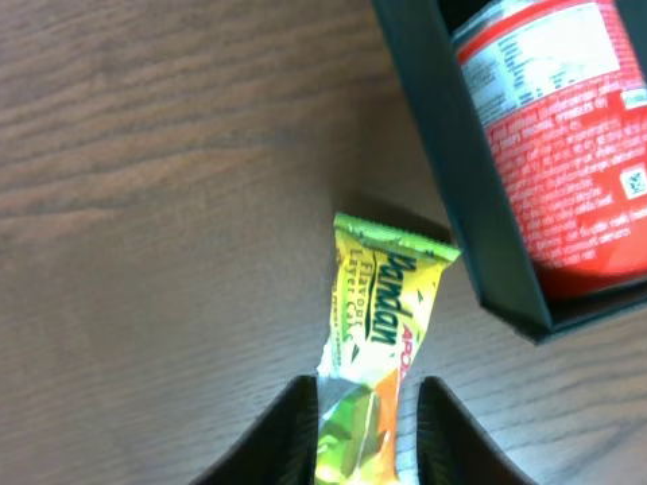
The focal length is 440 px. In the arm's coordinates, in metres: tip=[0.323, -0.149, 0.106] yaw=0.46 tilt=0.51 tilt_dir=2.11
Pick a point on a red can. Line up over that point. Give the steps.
Red can: pixel (591, 173)
Where the gripper would land: (371, 337)
Error right in the picture ≈ 0.069 m
Error up in the picture ≈ 0.058 m
Picture right, in the arm's axes = (cos(yaw), sin(yaw)) = (cos(0.46), sin(0.46)) = (0.896, 0.444)
Picture up, in the arm's axes = (-sin(yaw), cos(yaw)) = (-0.444, 0.896)
Move = error right * picture right + error up * picture up = 0.069 * (0.896, 0.444) + 0.058 * (-0.444, 0.896) = (0.036, 0.083) m
New position = tip + move = (0.323, -0.149) + (0.036, 0.083) = (0.359, -0.066) m
Length of the move = sqrt(0.036^2 + 0.083^2) = 0.090 m
Lined up to begin with (within 0.02 m)? 0.090 >= 0.02, so no
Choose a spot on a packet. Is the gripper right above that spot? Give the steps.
Packet: pixel (392, 263)
Where the gripper would land: (371, 337)
Error right in the picture ≈ 0.009 m
Error up in the picture ≈ 0.029 m
Picture right, in the arm's axes = (cos(yaw), sin(yaw)) = (cos(0.46), sin(0.46)) = (0.896, 0.444)
Picture up, in the arm's axes = (-sin(yaw), cos(yaw)) = (-0.444, 0.896)
Move = error right * picture right + error up * picture up = 0.009 * (0.896, 0.444) + 0.029 * (-0.444, 0.896) = (-0.005, 0.030) m
New position = tip + move = (0.323, -0.149) + (-0.005, 0.030) = (0.318, -0.119) m
Length of the move = sqrt((-0.005)^2 + 0.030^2) = 0.030 m
Lined up (within 0.02 m)? 0.030 >= 0.02, so no
